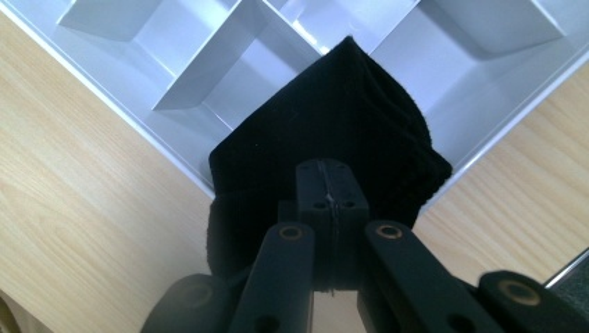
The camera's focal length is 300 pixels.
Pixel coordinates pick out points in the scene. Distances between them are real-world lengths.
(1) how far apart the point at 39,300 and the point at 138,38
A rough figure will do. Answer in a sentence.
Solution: The straight-line distance between the point at 39,300 and the point at 138,38 is 9 in.
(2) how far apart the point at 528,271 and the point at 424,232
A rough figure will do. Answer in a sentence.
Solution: The straight-line distance between the point at 528,271 and the point at 424,232 is 3 in.
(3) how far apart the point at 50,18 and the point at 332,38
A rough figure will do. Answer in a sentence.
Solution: The straight-line distance between the point at 50,18 and the point at 332,38 is 6 in.
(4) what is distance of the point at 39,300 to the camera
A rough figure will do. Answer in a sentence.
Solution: The camera sees the point at 39,300 at a depth of 10 in.
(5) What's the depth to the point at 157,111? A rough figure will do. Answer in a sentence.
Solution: The distance from the camera to the point at 157,111 comes out to 6 in.
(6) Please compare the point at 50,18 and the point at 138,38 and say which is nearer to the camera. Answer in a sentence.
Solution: Of the point at 50,18 and the point at 138,38, the shallower in depth is the point at 50,18.
